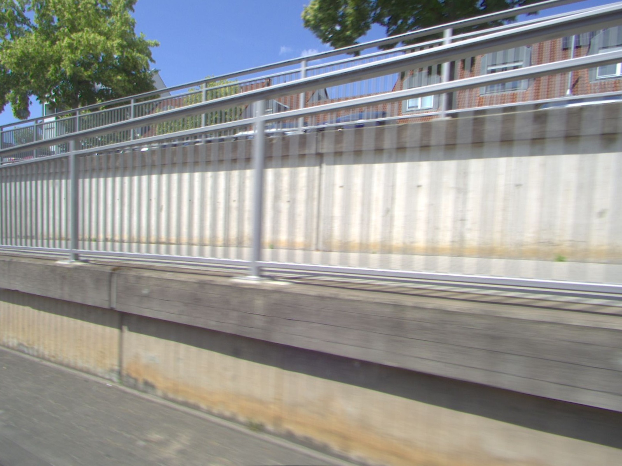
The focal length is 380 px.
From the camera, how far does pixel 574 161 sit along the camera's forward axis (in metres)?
4.79

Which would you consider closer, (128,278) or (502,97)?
(502,97)

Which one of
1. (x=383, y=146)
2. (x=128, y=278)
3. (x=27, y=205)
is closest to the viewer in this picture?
(x=128, y=278)

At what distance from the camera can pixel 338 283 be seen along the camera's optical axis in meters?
2.72

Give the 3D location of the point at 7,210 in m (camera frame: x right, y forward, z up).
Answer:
(-3.87, 4.67, 0.28)

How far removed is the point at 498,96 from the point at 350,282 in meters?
1.41

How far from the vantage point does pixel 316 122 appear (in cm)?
249

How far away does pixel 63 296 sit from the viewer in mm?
3675

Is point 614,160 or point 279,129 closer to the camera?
point 279,129

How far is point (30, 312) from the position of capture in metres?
4.21

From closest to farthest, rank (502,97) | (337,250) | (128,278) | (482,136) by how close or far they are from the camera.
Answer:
(502,97) → (128,278) → (482,136) → (337,250)

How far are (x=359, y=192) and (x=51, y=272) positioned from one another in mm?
4264

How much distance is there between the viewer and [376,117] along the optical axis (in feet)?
7.44

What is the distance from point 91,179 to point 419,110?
3.21 meters

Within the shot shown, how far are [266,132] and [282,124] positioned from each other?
130mm

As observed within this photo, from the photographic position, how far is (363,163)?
609cm

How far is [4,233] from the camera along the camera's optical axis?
4754mm

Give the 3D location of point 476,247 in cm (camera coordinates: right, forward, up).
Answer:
(224, 530, -19)

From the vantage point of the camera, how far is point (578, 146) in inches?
189

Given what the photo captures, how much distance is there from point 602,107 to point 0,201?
5997mm

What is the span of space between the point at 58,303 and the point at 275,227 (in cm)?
288

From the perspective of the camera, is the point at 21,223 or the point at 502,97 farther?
the point at 21,223

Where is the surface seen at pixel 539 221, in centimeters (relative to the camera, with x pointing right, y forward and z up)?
(285, 493, 14)
